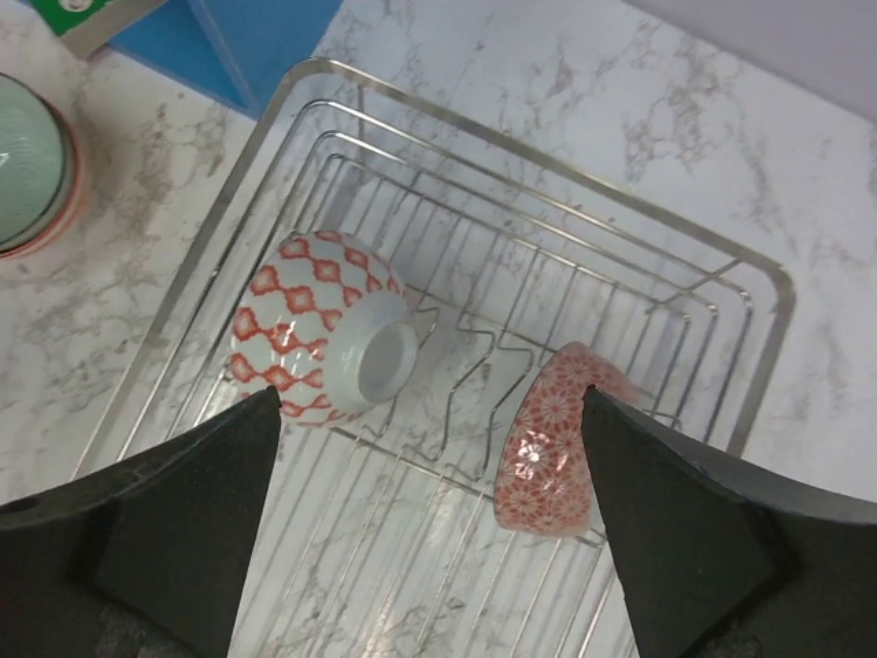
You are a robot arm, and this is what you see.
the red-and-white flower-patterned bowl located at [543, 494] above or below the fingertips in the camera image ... below
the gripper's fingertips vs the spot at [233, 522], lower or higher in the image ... higher
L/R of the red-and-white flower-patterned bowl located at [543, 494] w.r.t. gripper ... right
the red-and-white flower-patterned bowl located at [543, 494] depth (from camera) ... 26.5 centimeters
